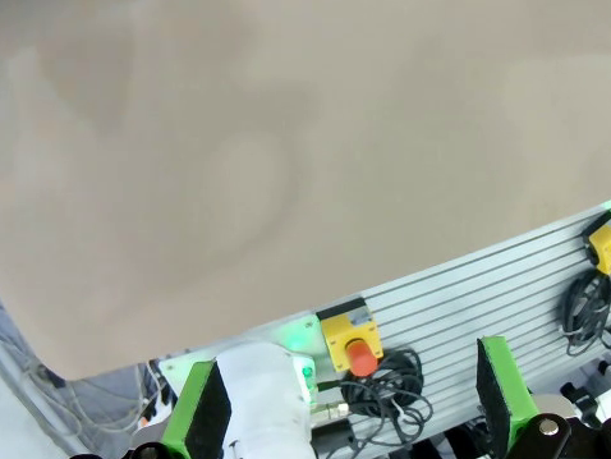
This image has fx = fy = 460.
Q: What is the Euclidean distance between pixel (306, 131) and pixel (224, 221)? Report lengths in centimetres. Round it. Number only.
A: 11
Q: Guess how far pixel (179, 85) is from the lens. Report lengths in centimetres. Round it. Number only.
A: 36
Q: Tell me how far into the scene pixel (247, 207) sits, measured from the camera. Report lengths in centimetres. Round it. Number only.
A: 42
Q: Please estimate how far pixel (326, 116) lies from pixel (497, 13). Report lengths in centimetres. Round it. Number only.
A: 19
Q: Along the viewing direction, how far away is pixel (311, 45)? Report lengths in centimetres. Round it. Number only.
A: 36
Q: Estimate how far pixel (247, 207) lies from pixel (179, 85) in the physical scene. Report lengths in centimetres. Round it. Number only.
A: 13
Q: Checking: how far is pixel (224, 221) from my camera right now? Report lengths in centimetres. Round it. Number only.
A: 42
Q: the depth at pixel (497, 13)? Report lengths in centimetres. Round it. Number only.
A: 38
